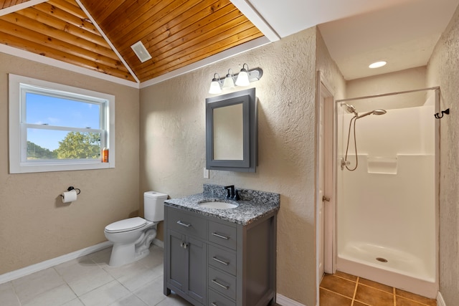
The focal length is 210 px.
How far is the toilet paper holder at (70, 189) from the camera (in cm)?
254.6
